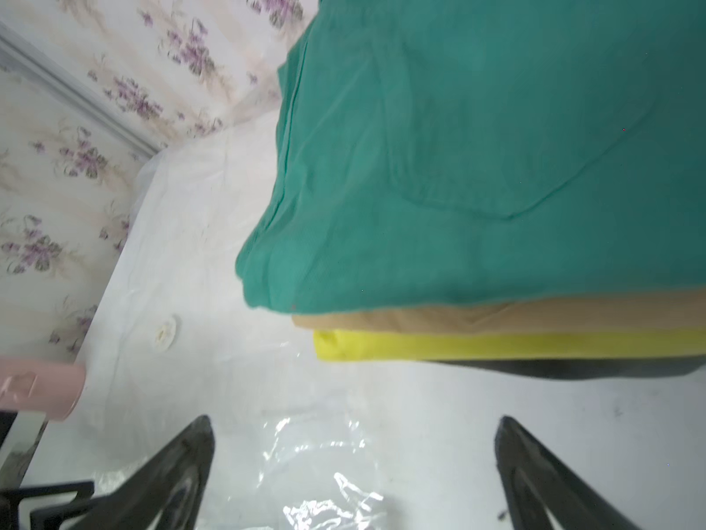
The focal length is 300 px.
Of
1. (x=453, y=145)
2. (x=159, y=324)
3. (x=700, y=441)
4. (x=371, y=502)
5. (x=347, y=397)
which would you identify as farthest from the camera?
(x=159, y=324)

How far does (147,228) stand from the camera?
0.627 m

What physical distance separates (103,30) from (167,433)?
2.159ft

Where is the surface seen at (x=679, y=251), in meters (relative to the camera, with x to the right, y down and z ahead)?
(0.111, -0.004, 0.103)

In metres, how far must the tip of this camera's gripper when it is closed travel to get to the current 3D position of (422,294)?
0.071

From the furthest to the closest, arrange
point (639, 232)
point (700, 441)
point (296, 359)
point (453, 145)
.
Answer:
point (296, 359) > point (700, 441) > point (453, 145) > point (639, 232)

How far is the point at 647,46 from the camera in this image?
11.6cm

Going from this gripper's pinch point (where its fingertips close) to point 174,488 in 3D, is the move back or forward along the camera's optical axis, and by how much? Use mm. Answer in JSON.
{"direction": "back", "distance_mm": 20}

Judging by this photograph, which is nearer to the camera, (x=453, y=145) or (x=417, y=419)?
(x=453, y=145)

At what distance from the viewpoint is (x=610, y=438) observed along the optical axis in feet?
0.655

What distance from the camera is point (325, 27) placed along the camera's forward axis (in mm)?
239

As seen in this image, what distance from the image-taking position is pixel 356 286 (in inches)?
6.13

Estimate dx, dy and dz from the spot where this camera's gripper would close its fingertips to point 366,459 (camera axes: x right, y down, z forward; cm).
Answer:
(1.3, 10.9, 16.7)

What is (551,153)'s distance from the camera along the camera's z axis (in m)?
0.130

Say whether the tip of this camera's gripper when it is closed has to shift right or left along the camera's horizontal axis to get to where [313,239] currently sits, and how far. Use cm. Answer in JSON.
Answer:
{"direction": "left", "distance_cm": 2.2}

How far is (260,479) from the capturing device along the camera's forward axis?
300 mm

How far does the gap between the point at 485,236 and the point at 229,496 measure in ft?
1.147

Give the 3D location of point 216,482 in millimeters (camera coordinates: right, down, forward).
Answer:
(-149, 221, 321)

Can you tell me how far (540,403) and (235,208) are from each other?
0.474 m

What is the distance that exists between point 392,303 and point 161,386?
0.424 metres

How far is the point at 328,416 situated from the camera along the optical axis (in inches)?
11.47

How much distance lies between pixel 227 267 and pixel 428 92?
37.4 centimetres

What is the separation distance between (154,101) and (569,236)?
82.6cm

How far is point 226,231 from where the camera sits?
0.485m

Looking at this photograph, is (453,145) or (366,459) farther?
(366,459)

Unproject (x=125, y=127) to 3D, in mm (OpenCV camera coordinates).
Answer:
(-562, -315, 720)

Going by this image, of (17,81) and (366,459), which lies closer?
(366,459)
